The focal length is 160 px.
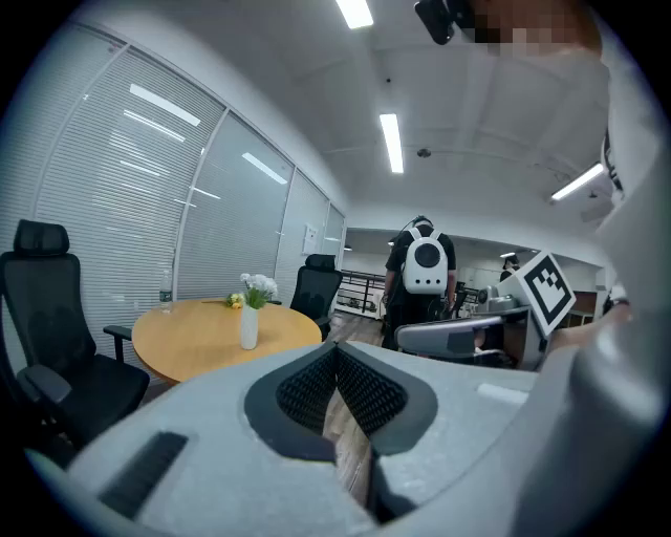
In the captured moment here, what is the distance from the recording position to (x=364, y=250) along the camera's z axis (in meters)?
4.681

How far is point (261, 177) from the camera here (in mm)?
1455

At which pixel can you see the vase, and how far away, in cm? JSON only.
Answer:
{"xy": [249, 327], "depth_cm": 55.2}

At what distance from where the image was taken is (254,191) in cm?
141.9

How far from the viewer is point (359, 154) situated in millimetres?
2867

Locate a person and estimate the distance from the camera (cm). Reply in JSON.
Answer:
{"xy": [450, 256], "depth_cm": 111.2}

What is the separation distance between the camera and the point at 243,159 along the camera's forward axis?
3.975ft

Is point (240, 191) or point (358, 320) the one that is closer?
point (240, 191)

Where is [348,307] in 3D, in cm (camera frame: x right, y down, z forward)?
(32.0, 107.7, 396.3)

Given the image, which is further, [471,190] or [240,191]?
[471,190]

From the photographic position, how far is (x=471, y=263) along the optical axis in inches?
138.43

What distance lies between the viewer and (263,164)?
56.59 inches

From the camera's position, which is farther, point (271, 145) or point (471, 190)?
point (471, 190)

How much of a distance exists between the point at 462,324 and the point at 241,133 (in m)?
1.915

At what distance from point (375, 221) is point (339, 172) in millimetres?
1405

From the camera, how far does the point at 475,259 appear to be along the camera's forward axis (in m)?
3.475

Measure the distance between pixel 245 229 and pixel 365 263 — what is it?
3700mm

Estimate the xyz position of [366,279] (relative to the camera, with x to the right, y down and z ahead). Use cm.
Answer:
(78.4, 35.2, 403.0)

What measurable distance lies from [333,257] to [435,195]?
3.215 meters
